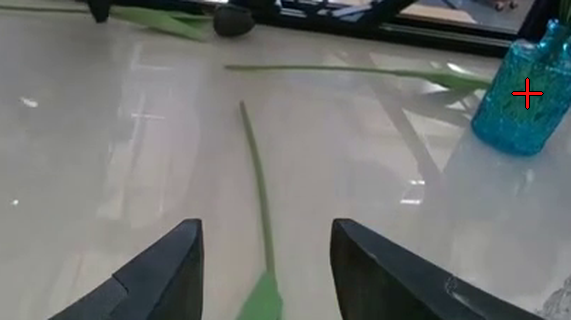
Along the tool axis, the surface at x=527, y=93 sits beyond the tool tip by 26.9 centimetres.
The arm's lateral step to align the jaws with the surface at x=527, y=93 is 23.4 centimetres right.
